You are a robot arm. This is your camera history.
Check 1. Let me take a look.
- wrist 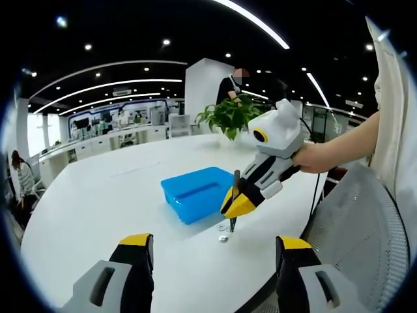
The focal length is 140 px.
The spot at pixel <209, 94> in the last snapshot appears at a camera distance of 282.5cm.
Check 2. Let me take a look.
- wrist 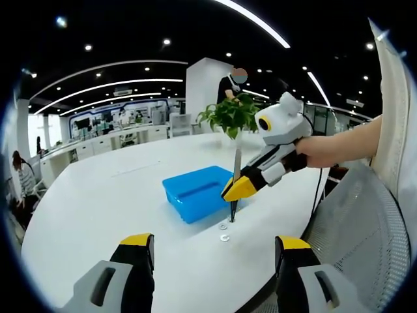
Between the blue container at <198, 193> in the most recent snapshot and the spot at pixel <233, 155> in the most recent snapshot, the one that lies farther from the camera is the spot at pixel <233, 155> in the most recent snapshot.
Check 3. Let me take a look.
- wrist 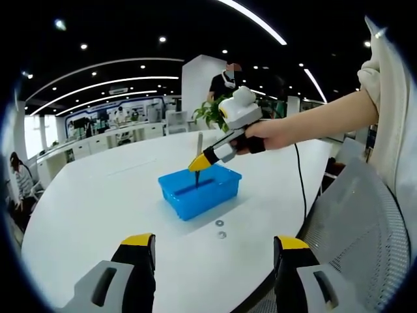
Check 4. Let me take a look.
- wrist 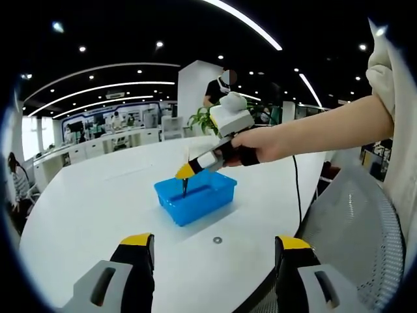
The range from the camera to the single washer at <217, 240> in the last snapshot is 22.4cm.
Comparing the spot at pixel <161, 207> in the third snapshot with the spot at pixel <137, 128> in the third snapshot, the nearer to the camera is the spot at pixel <161, 207> in the third snapshot.
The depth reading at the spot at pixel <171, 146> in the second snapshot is 87.5cm.
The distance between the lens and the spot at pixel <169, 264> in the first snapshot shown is 16.7cm.
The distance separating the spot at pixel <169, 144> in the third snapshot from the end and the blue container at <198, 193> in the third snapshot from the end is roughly 67.6cm.
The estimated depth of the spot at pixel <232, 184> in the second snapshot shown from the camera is 22.0cm.
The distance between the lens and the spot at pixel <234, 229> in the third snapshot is 23.6cm.
